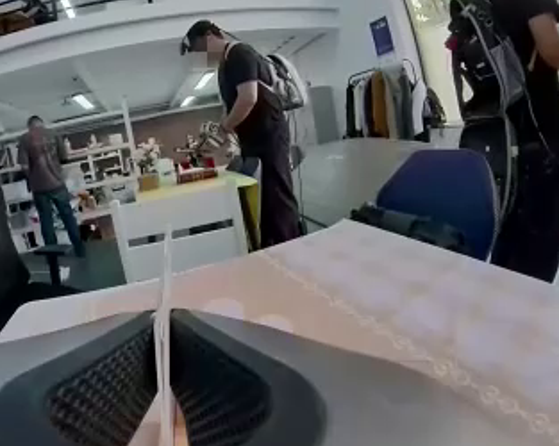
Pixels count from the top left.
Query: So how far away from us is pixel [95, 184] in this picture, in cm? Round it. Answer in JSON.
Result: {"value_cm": 274}
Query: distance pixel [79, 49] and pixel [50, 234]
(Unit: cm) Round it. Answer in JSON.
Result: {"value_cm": 221}
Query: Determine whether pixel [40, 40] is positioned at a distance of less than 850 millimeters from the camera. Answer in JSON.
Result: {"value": false}
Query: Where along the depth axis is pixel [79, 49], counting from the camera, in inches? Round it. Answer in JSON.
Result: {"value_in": 81}
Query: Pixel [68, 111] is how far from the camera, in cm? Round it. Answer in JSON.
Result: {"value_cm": 414}
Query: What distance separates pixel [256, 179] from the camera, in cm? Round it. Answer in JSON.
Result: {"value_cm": 152}
